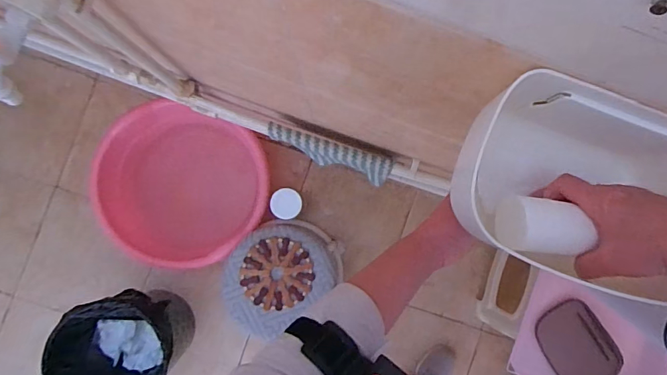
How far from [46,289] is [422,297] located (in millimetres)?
957

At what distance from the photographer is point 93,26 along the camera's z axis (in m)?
0.51

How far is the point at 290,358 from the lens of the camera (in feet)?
1.12

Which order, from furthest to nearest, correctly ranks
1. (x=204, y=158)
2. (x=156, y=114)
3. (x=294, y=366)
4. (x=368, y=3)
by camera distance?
1. (x=204, y=158)
2. (x=156, y=114)
3. (x=294, y=366)
4. (x=368, y=3)

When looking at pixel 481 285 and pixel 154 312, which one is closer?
pixel 154 312

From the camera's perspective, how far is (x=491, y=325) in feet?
3.57

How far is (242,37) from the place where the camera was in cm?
48.5

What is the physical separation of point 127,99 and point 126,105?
1.6cm

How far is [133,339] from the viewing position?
3.414ft

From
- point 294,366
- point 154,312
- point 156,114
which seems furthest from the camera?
point 156,114

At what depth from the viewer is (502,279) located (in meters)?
1.03

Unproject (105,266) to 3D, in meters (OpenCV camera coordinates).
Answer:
(-0.569, 0.198, 1.136)

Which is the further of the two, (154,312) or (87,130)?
(87,130)

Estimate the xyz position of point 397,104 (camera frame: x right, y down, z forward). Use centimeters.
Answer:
(7.6, -9.6, 49.7)

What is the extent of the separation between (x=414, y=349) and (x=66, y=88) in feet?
3.61

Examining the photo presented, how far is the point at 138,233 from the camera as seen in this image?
1.16 meters

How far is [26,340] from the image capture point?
1.15 m

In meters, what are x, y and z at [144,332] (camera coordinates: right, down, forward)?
(-0.441, 0.342, 1.053)

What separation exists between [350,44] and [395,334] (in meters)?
0.89

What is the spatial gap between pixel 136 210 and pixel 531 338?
977 millimetres

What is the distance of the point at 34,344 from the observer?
1.15 m

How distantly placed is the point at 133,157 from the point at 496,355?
105.3cm
